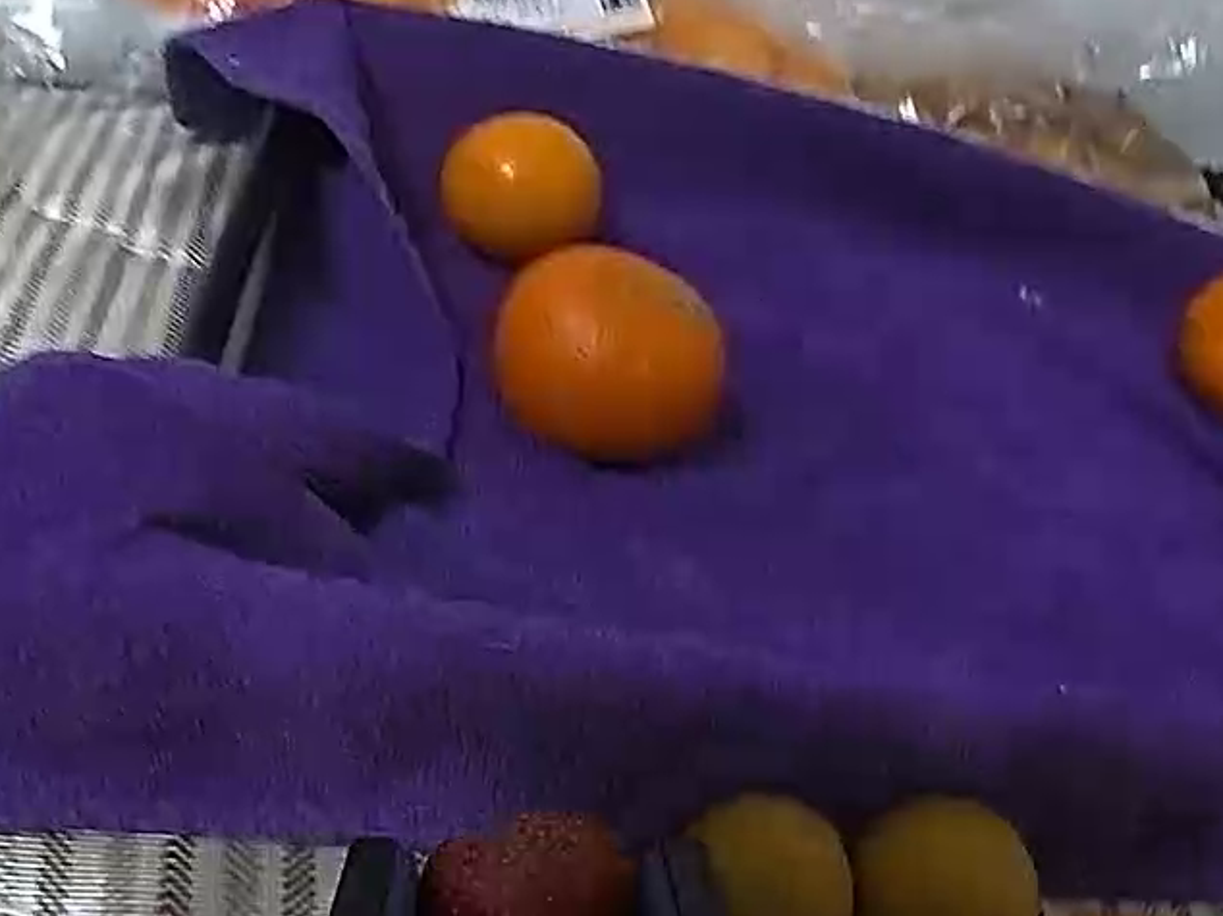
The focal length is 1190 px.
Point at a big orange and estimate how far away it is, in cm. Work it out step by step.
Pixel: (602, 344)
Opposite edges: (498, 311), (720, 400)
Size in pixels = sqrt((720 - 498)^2 + (400 - 311)^2) = 239 px
Physical size: about 4.1 cm
Distance from the camera = focal length * physical size / size in pixels = 1190 * 4.1 / 239 = 20.4 cm
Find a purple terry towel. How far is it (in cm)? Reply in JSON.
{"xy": [967, 544], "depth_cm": 21.8}
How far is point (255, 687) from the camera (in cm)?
13.1
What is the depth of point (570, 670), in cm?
13.5
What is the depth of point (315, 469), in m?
0.158
